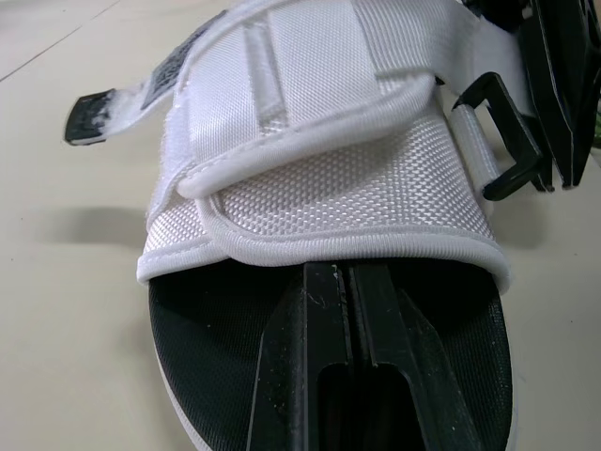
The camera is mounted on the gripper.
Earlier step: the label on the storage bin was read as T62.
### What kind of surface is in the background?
A plain, pale, smooth surface

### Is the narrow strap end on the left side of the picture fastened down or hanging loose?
Hanging loose

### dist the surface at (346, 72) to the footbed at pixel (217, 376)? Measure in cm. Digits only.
8.1

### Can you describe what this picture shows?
A white and black sandal with fabric straps sits on a pale surface, with black gripper parts reaching in over its insole.

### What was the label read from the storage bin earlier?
T62

